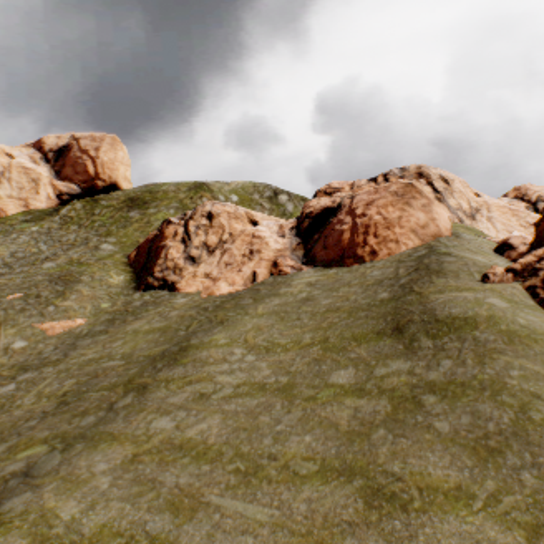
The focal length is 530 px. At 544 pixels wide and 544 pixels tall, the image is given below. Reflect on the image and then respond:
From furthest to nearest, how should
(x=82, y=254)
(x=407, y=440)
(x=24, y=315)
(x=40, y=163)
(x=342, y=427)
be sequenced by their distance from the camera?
1. (x=40, y=163)
2. (x=82, y=254)
3. (x=24, y=315)
4. (x=342, y=427)
5. (x=407, y=440)

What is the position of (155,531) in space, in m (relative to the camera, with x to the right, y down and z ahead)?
(-2.30, 5.08, 11.73)

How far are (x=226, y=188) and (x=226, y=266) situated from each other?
29.9 metres

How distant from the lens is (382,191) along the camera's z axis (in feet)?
109

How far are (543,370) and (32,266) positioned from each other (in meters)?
40.3

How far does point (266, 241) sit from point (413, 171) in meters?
29.3

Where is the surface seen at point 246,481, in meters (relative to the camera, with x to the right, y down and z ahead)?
(-0.53, 4.60, 12.86)

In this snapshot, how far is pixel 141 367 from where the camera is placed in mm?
21154

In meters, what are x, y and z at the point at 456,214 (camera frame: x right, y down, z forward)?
(18.70, -5.92, 52.26)

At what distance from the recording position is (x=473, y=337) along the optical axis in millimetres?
16490

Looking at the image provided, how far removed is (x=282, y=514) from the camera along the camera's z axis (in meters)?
11.6

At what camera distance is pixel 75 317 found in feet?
107

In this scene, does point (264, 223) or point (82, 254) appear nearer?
point (264, 223)

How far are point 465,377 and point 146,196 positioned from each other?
2055 inches

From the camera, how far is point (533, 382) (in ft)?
46.5

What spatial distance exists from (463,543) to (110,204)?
54622 mm

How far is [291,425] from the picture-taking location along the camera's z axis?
581 inches

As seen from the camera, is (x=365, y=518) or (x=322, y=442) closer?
(x=365, y=518)

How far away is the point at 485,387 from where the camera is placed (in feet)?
46.5

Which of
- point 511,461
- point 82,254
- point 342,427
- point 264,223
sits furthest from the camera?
point 82,254

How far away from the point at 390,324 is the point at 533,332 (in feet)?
15.3

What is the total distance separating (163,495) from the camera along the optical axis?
1282 cm

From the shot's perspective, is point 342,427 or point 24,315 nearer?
point 342,427
